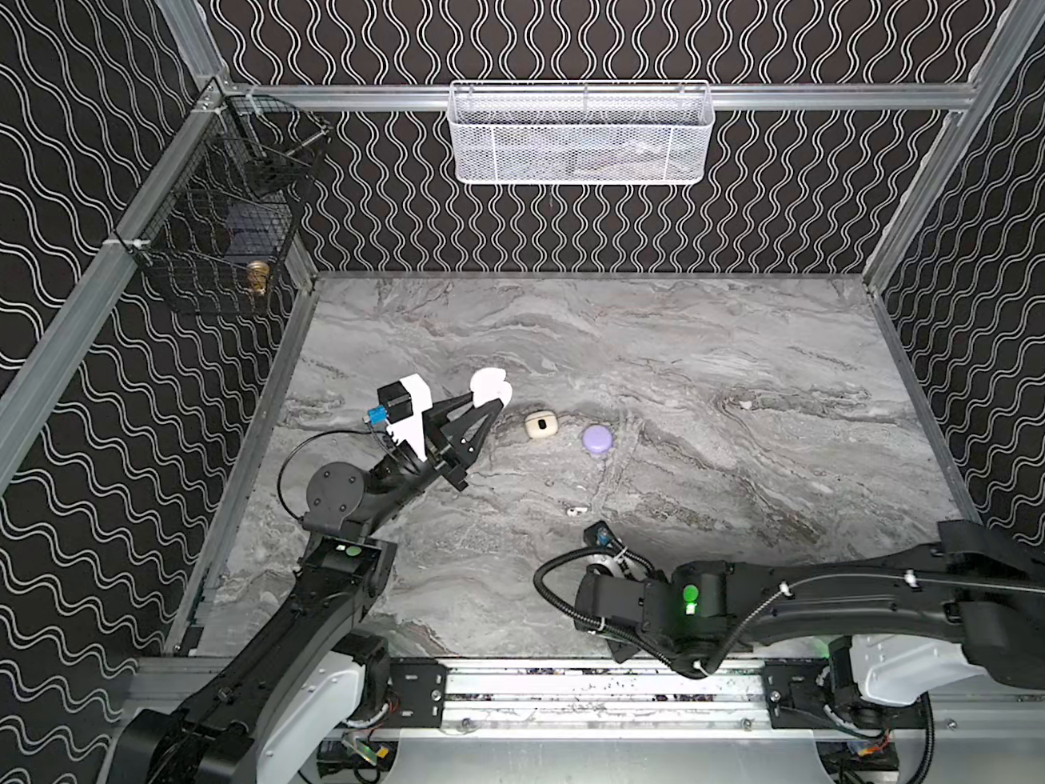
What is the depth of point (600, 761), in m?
0.72
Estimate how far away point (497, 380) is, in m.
0.70
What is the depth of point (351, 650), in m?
0.66
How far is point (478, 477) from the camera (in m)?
0.96
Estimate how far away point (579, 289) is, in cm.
121.1
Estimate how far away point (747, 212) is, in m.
1.15
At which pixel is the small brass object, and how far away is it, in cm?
(257, 270), 83.1 cm
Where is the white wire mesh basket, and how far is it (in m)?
(502, 134), 1.039 m
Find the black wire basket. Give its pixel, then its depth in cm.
(213, 232), 95.2 cm
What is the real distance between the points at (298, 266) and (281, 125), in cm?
30.8
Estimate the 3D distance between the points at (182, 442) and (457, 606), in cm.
46.5
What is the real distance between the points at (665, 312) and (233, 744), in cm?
93.6
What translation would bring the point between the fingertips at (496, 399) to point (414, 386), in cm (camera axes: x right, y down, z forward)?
-7.5, -2.2, -8.8
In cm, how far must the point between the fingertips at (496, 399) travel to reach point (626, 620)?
27.5
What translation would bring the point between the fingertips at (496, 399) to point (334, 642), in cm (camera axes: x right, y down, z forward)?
-14.1, 22.0, -13.1
